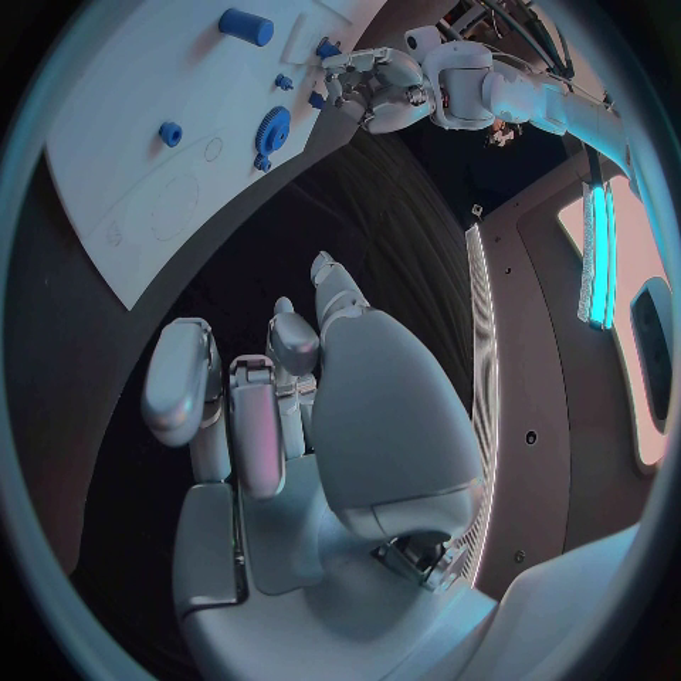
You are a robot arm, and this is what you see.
extra depth of the spot at (474, 372) over the gear @ (271, 131) ... 110 cm
the spot at (450, 277) distance from lens ... 143 cm
sensor-to-spot at (481, 178) distance ... 200 cm
the spot at (450, 277) ↔ the spot at (481, 178) distance ... 206 cm
the spot at (477, 165) camera depth ... 192 cm
distance camera to the spot at (449, 216) ... 217 cm
the spot at (432, 163) distance from lens ... 222 cm
the spot at (397, 251) camera range ... 100 cm
